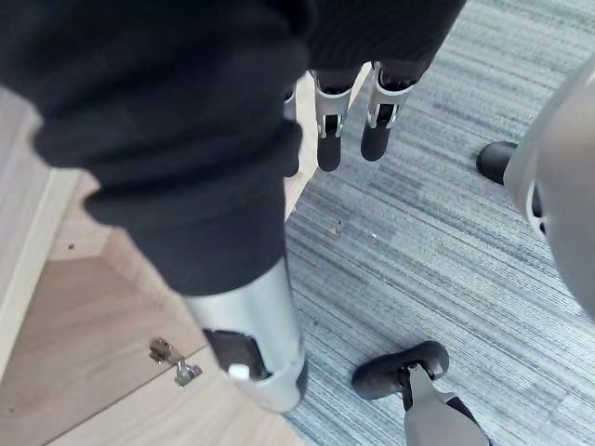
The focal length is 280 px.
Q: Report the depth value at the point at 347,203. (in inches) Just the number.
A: 23.8
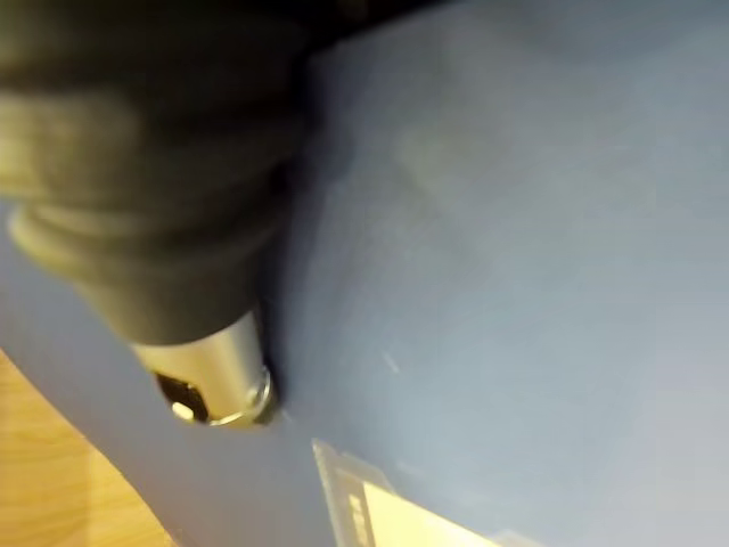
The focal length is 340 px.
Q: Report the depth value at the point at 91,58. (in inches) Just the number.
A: 1.4
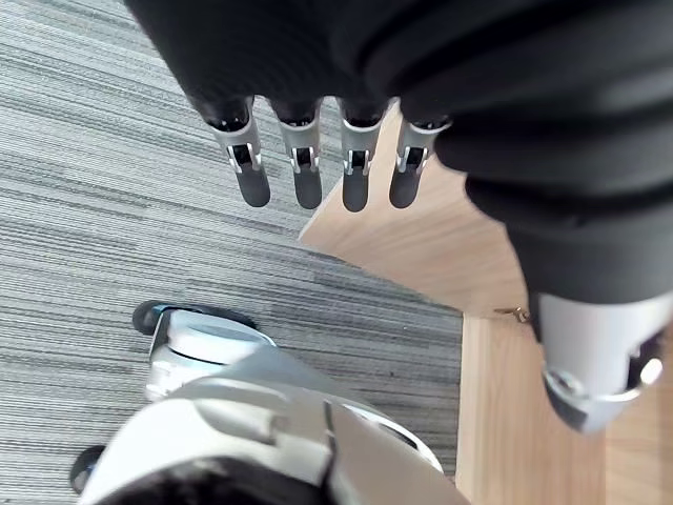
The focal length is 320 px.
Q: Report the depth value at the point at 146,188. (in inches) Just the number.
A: 23.3
